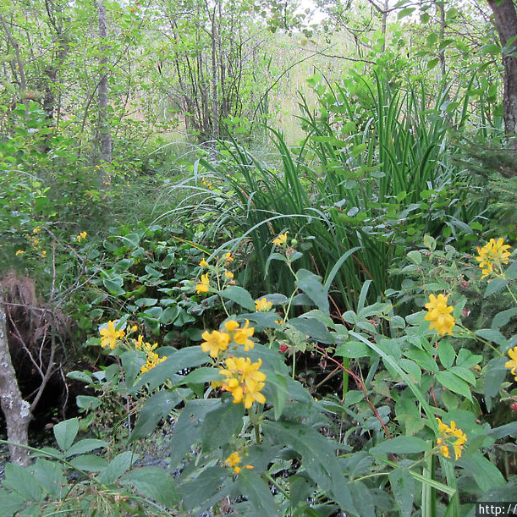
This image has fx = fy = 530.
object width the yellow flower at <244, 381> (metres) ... 0.039
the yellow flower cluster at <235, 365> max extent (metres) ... 0.064
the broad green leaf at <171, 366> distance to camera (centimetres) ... 40.3
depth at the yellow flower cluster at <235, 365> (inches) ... 15.0
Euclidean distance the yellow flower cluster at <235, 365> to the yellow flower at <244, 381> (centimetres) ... 1.5
